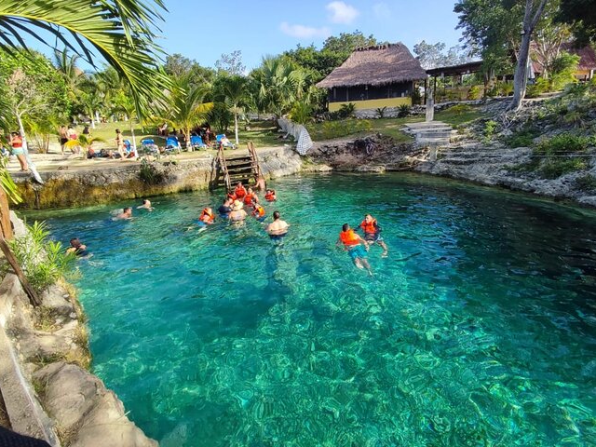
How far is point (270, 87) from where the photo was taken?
2968 centimetres

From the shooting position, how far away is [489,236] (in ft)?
35.3

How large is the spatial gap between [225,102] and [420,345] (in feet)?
71.2

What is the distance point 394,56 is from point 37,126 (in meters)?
29.0

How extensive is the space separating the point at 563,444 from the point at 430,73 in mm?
34076

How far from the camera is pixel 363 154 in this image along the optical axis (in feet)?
76.8

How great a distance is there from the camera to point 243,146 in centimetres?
2494

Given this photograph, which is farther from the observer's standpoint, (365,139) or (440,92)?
(440,92)

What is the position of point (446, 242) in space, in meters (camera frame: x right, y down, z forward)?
(4.35, 0.56, 10.53)

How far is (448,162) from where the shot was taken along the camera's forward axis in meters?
19.5

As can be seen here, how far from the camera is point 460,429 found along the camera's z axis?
4537 millimetres

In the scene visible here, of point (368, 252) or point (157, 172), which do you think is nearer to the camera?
point (368, 252)

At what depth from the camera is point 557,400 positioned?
16.1 feet

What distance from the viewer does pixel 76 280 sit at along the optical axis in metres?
8.75

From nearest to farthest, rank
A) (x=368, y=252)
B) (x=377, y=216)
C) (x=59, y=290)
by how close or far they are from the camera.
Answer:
1. (x=59, y=290)
2. (x=368, y=252)
3. (x=377, y=216)

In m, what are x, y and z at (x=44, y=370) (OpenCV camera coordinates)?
(-3.24, 1.87, 4.55)

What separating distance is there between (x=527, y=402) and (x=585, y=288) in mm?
4104

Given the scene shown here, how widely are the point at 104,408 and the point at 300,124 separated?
2506 cm

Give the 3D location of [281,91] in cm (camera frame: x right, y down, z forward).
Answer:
(-137, -1099, 2985)

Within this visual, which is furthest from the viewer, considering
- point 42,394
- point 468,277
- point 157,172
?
point 157,172

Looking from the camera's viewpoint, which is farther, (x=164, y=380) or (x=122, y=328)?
(x=122, y=328)

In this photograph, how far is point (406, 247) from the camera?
10.3 m

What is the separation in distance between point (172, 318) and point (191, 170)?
41.7ft
